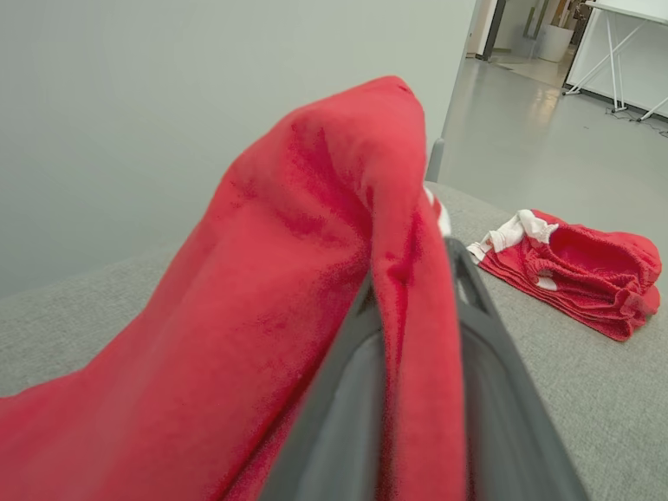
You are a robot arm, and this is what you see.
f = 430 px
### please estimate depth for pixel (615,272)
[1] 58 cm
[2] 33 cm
[2] 33 cm

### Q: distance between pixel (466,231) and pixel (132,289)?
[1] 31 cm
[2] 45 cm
[1] 31 cm

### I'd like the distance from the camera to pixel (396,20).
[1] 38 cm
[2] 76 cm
[2] 76 cm

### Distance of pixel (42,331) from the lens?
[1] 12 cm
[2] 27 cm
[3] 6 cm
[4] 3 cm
[2] 27 cm

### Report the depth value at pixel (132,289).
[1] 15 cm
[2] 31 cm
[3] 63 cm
[2] 31 cm

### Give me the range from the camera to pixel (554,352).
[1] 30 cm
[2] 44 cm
[1] 30 cm

